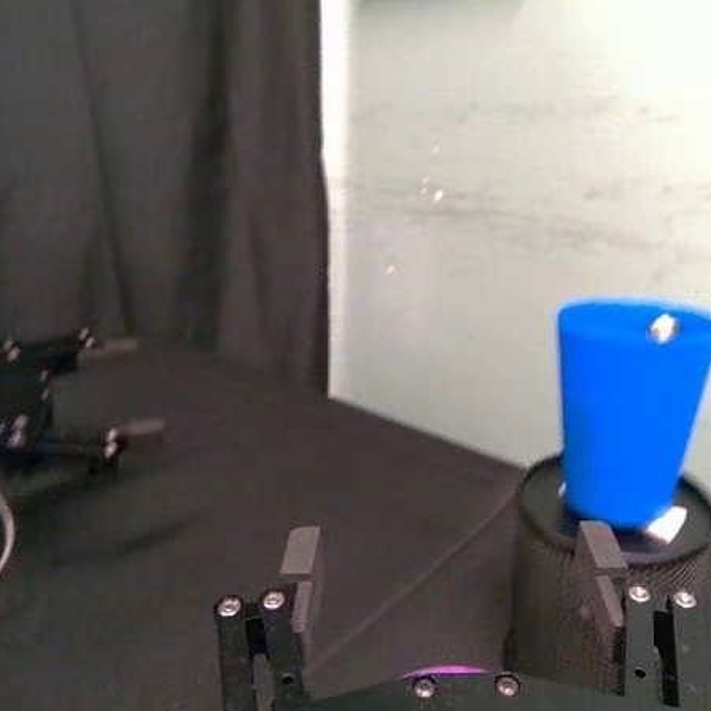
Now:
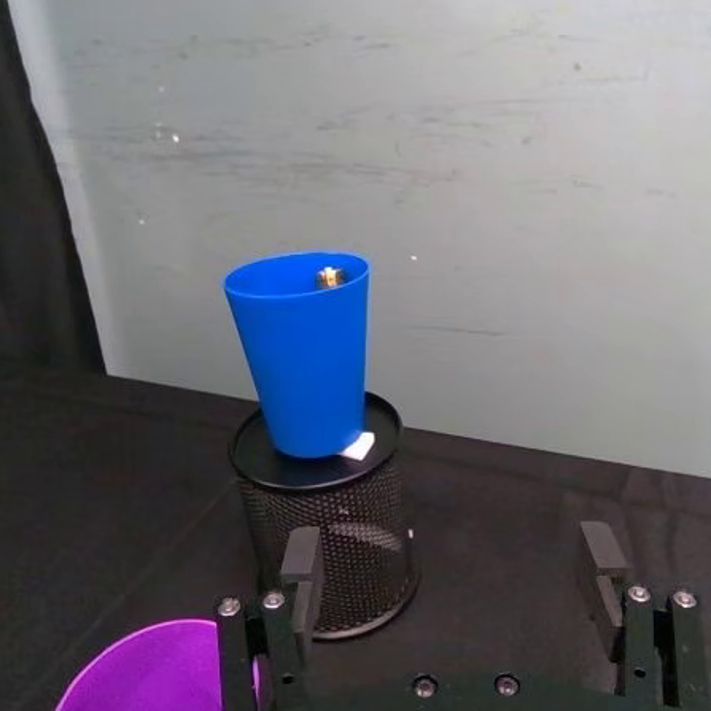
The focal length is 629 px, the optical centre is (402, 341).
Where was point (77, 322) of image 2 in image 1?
[316, 352]
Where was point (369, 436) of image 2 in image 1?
[679, 515]
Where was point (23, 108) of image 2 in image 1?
[313, 158]
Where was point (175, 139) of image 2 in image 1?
[439, 195]
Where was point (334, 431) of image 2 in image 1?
[643, 501]
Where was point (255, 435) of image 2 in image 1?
[543, 484]
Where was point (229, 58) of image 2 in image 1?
[506, 123]
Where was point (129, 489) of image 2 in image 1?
[369, 516]
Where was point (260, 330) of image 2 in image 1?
[593, 372]
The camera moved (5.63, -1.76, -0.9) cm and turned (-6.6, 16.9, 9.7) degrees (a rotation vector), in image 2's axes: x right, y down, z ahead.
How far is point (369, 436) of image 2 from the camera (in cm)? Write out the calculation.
Match in image 1: (679, 515)
Lens distortion: small
With the camera's turn undone = (679, 515) rotated by (6.6, -16.9, -9.7) degrees = (491, 399)
Parallax in x = 491 − 369 = 122 px
Pixels from centre = 491 − 402 = 89 px
Depth = (focal length × move right − pixels from centre × move ahead) ÷ parallax = (629 × 5.63 − 89 × (-0.9)) ÷ 122 = (3541.27 − (-80.1)) ÷ 122 = 3621.37 ÷ 122 = 29.7 cm
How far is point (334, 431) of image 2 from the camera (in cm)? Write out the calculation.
Match in image 1: (643, 501)
Lens distortion: small
With the camera's turn undone = (643, 501) rotated by (6.6, -16.9, -9.7) degrees = (460, 393)
Parallax in x = 460 − 334 = 126 px
Pixels from centre = 460 − 402 = 58 px
Depth = (focal length × move right − pixels from centre × move ahead) ÷ parallax = (629 × 5.63 − 58 × (-0.9)) ÷ 126 = (3541.27 − (-52.2)) ÷ 126 = 3593.47 ÷ 126 = 28.5 cm
